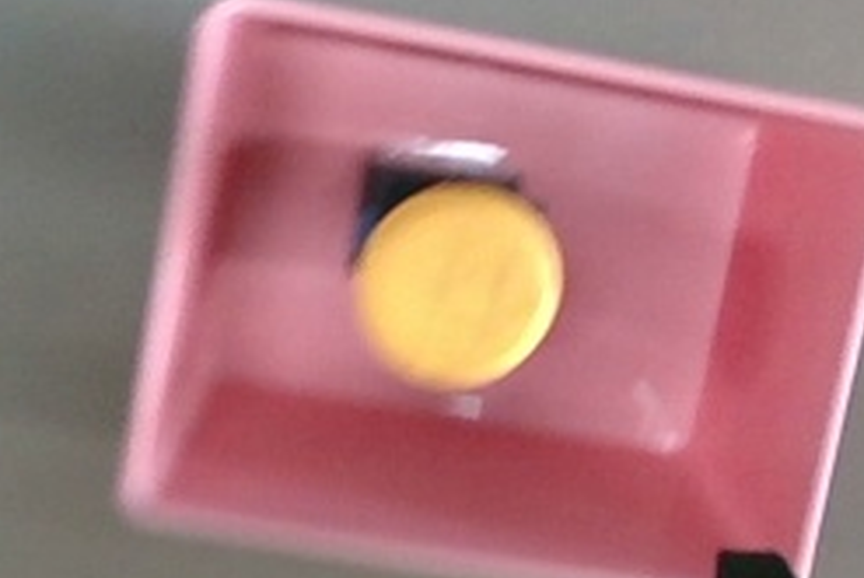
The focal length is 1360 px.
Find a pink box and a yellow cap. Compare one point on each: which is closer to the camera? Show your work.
Pink box: pixel (827, 296), depth ≈ 29.3 cm
Yellow cap: pixel (456, 285), depth ≈ 25.9 cm
Depths: 25.9 < 29.3
Closer: yellow cap
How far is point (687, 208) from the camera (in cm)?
34.3
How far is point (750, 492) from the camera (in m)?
0.313
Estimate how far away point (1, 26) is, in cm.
32.9
